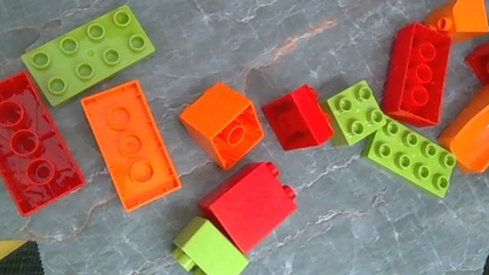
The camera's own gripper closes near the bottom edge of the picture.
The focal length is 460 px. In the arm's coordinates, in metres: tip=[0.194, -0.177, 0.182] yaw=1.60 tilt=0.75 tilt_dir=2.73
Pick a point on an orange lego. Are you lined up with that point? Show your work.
Orange lego: pixel (119, 118)
Spot straight below the gripper: (150, 219)
Gap right in the picture ≈ -0.019 m
Gap up in the picture ≈ 0.055 m
Picture right, in the arm's axes = (cos(yaw), sin(yaw)) = (cos(1.60), sin(1.60)) = (-0.029, 1.000)
Picture up, in the arm's axes = (-sin(yaw), cos(yaw)) = (-1.000, -0.029)
Move = gap right × picture right + gap up × picture up = -0.019 × (-0.029, 1.000) + 0.055 × (-1.000, -0.029) = (-0.054, -0.021) m
New position = tip + move = (0.194, -0.177) + (-0.054, -0.021) = (0.140, -0.198) m
Distance to move = √((-0.054)² + (-0.021)²) = 0.058 m
Lined up (within 0.02 m)? 0.058 ≥ 0.02, so no
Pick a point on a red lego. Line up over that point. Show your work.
Red lego: pixel (7, 112)
Spot straight below the gripper: (150, 219)
Gap right in the picture ≈ -0.072 m
Gap up in the picture ≈ 0.054 m
Picture right, in the arm's axes = (cos(yaw), sin(yaw)) = (cos(1.60), sin(1.60)) = (-0.029, 1.000)
Picture up, in the arm's axes = (-sin(yaw), cos(yaw)) = (-1.000, -0.029)
Move = gap right × picture right + gap up × picture up = -0.072 × (-0.029, 1.000) + 0.054 × (-1.000, -0.029) = (-0.052, -0.074) m
New position = tip + move = (0.194, -0.177) + (-0.052, -0.074) = (0.142, -0.251) m
Distance to move = √((-0.052)² + (-0.074)²) = 0.090 m
Lined up to begin with (within 0.02 m)? 0.090 ≥ 0.02, so no
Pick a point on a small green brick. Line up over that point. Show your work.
Small green brick: pixel (75, 61)
Spot straight below the gripper: (150, 219)
Gap right in the picture ≈ -0.044 m
Gap up in the picture ≈ 0.084 m
Picture right, in the arm's axes = (cos(yaw), sin(yaw)) = (cos(1.60), sin(1.60)) = (-0.029, 1.000)
Picture up, in the arm's axes = (-sin(yaw), cos(yaw)) = (-1.000, -0.029)
Move = gap right × picture right + gap up × picture up = -0.044 × (-0.029, 1.000) + 0.084 × (-1.000, -0.029) = (-0.083, -0.046) m
New position = tip + move = (0.194, -0.177) + (-0.083, -0.046) = (0.111, -0.223) m
Distance to move = √((-0.083)² + (-0.046)²) = 0.095 m
Lined up to begin with (within 0.02 m)? 0.095 ≥ 0.02, so no
